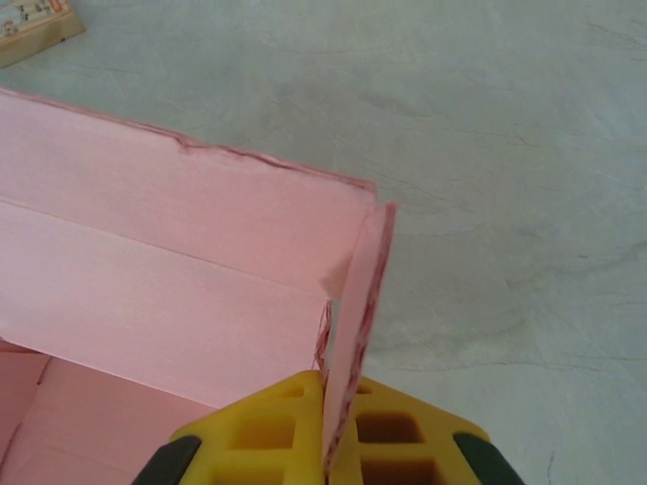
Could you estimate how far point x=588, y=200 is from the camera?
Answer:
24.1 cm
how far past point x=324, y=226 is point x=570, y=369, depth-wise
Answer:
12.8 cm
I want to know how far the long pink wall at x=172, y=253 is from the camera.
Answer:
10.8 cm
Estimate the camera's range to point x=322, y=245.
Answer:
9.0 cm
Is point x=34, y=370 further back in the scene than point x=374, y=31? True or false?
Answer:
False
